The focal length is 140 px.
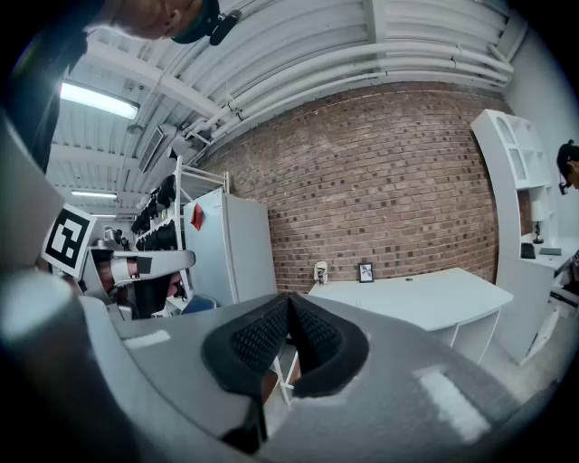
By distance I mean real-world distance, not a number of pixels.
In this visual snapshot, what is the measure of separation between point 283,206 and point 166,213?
113.4 centimetres

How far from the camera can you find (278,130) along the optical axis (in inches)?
48.09

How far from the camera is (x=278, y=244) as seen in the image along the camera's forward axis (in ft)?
4.102

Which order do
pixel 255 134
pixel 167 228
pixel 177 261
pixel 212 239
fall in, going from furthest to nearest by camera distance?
pixel 255 134 > pixel 167 228 > pixel 212 239 > pixel 177 261

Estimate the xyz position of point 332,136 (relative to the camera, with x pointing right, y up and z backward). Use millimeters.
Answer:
(363, 787, -1011)

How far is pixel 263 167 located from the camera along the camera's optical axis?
129.5 cm

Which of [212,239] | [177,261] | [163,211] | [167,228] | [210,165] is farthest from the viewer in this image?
[210,165]

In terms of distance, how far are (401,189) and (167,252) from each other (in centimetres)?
122.5

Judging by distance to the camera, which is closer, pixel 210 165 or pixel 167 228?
pixel 167 228

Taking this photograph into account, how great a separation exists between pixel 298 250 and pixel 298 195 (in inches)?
18.43

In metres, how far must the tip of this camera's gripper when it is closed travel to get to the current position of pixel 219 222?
0.746

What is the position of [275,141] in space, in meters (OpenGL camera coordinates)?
(-0.144, 0.872, -1.236)

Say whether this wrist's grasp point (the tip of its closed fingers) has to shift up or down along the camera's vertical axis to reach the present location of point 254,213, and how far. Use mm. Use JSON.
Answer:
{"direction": "up", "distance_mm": 165}

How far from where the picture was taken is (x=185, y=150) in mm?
1467

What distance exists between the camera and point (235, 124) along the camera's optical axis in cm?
119.6

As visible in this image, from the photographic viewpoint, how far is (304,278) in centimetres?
115.2

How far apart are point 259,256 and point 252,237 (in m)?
0.157

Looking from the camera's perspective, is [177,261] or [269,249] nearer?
[177,261]

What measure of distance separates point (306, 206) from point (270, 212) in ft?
1.136

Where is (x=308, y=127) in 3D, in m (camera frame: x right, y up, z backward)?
(0.168, 0.939, -1.094)

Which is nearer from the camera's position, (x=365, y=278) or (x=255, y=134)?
(x=365, y=278)

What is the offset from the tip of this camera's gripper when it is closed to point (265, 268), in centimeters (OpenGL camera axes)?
(-19.1, -27.2, -96.9)

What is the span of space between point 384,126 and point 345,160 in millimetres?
471

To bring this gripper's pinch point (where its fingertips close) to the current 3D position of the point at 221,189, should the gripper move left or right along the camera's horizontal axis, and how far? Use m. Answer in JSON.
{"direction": "left", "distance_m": 0.394}

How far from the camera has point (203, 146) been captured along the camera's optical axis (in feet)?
4.972

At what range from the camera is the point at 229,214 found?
79.1 cm

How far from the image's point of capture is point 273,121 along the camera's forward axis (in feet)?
4.079
